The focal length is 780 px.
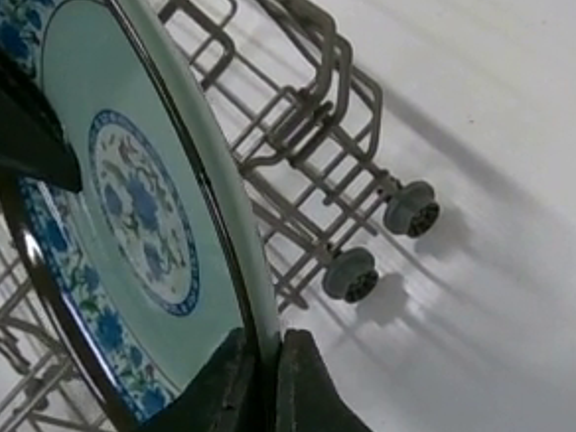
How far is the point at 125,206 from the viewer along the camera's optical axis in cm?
19.4

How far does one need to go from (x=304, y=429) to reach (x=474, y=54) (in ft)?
1.47

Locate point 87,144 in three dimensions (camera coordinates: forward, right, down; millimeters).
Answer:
(198, -51, -18)

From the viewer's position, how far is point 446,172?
1.583ft

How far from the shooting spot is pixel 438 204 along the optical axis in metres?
0.48

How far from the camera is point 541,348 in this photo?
16.45 inches

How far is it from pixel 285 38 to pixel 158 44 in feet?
1.54

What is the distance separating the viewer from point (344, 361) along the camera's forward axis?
1.539ft

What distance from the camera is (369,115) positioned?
1.720 ft

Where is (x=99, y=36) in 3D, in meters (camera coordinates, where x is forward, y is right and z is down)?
(0.164, -0.039, -0.037)

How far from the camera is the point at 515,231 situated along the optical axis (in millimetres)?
448

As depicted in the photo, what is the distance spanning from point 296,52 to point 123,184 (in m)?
0.40

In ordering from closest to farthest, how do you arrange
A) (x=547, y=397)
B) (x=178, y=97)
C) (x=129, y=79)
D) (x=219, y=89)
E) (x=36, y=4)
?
1. (x=178, y=97)
2. (x=129, y=79)
3. (x=36, y=4)
4. (x=547, y=397)
5. (x=219, y=89)

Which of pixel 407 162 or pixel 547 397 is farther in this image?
pixel 407 162

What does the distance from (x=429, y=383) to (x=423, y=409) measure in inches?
0.59

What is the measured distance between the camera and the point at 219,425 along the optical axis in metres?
0.09

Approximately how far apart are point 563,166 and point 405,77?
12.6 cm

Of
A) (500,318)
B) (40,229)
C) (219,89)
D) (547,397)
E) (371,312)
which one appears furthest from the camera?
(219,89)

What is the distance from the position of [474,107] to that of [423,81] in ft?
0.14

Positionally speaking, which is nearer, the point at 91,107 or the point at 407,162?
the point at 91,107

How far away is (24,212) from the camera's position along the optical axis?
23.9 centimetres

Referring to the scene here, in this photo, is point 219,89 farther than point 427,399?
Yes

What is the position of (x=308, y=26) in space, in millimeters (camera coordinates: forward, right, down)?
(375, 10, -90)
